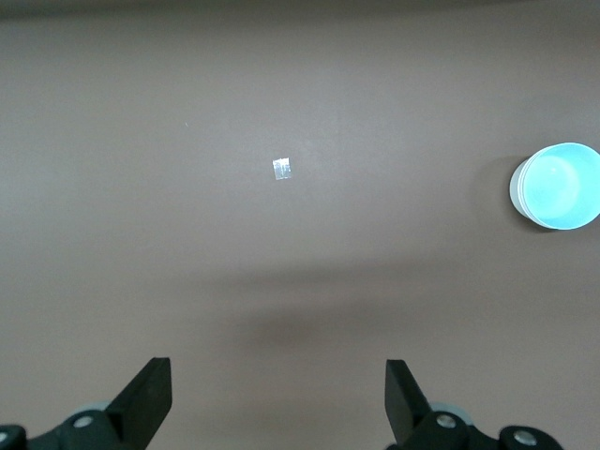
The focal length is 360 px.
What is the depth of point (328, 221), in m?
0.561
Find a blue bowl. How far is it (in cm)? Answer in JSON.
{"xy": [560, 187], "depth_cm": 54.1}
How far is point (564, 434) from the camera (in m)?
0.577
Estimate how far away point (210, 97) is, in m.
0.551
